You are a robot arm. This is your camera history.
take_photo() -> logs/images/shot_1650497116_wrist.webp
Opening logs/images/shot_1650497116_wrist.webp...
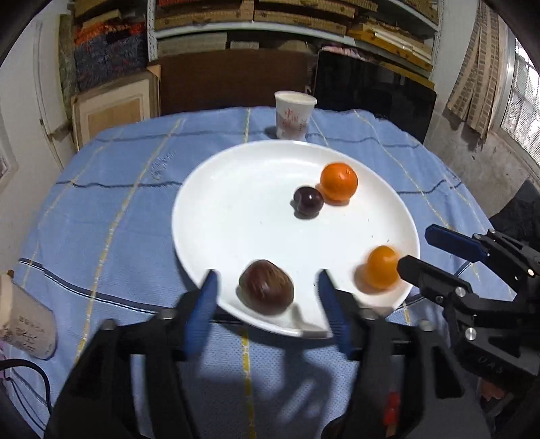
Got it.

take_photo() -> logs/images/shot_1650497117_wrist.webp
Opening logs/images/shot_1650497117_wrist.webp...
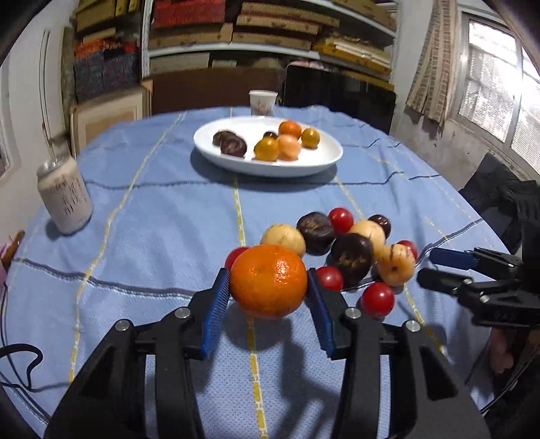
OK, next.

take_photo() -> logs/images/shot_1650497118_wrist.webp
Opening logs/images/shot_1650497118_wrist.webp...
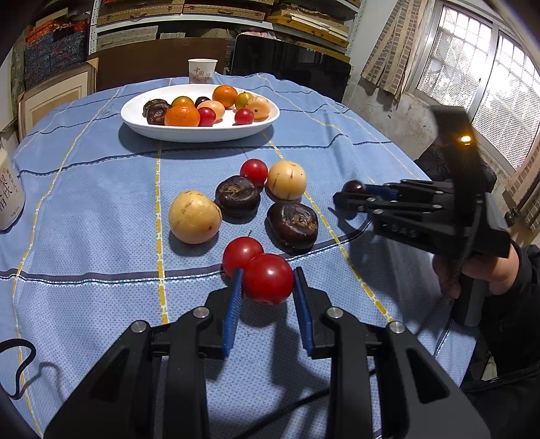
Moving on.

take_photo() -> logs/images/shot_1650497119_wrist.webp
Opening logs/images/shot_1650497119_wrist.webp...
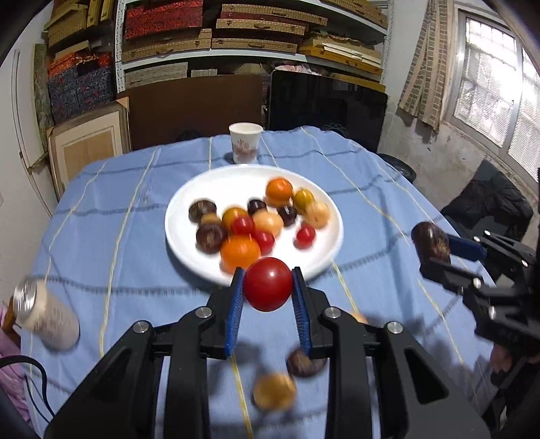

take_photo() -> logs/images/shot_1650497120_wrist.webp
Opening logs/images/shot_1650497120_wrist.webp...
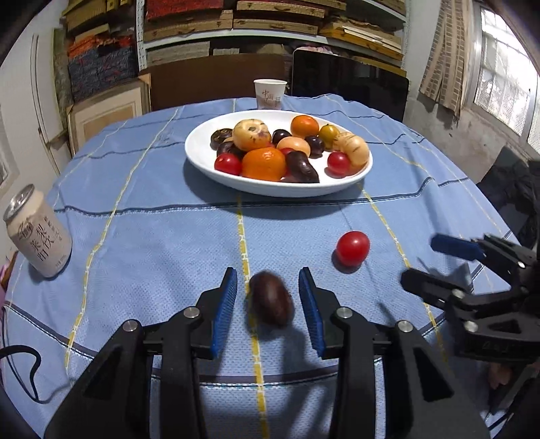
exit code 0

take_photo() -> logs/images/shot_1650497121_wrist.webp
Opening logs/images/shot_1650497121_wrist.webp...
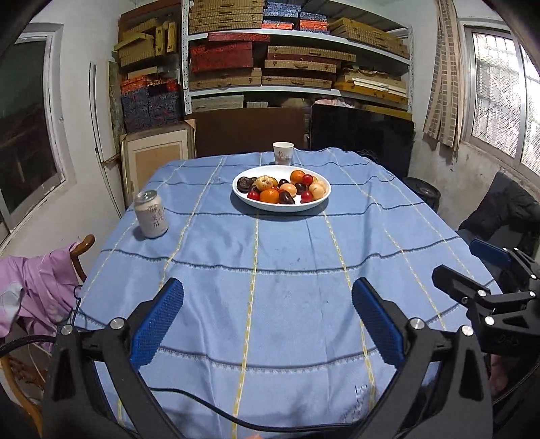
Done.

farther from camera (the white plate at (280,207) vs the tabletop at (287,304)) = The white plate
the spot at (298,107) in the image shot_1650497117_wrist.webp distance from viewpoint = 122.4 cm
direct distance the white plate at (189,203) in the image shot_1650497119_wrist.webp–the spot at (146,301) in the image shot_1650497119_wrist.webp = 16.7 cm
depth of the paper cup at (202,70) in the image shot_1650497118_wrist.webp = 36.9 cm
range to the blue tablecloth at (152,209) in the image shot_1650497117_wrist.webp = 22.1 cm
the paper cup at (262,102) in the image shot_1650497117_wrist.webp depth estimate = 45.5 cm
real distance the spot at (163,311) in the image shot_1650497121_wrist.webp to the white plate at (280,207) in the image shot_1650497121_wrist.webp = 37.0 cm
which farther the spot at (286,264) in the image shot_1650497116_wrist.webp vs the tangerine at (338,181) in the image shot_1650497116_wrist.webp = The tangerine at (338,181) in the image shot_1650497116_wrist.webp
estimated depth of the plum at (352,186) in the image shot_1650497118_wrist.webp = 21.0 cm
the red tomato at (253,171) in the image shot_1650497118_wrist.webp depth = 19.5 cm
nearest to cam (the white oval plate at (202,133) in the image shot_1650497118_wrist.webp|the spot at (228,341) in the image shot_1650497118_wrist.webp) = The spot at (228,341) in the image shot_1650497118_wrist.webp
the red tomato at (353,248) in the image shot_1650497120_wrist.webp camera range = 15.6 cm
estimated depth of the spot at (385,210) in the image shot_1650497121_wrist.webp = 48.4 cm
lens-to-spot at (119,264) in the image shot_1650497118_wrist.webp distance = 12.6 cm
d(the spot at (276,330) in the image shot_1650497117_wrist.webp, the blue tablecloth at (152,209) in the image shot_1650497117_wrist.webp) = 19.0 cm
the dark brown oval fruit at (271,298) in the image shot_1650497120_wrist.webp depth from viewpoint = 11.6 cm
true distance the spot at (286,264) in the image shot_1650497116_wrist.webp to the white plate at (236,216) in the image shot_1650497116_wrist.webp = 7.4 cm
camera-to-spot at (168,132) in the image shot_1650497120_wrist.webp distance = 35.9 cm
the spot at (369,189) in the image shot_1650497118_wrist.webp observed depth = 20.4 cm
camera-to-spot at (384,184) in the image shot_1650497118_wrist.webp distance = 19.7 cm
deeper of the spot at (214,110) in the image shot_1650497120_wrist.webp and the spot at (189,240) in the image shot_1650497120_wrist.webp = The spot at (214,110) in the image shot_1650497120_wrist.webp
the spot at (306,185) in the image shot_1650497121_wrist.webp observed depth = 53.6 cm
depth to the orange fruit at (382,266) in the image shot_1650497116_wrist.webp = 14.7 cm
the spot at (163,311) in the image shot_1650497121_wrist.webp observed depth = 8.4 cm
